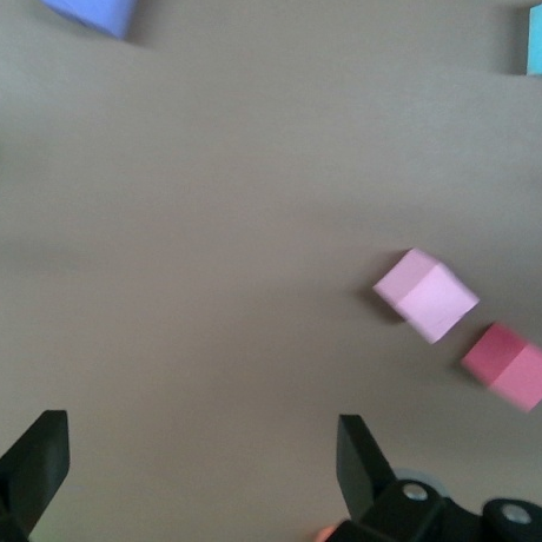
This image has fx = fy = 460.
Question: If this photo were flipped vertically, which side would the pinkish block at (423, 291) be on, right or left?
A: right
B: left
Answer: A: right

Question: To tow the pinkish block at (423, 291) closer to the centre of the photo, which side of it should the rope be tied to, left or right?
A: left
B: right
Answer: A: left

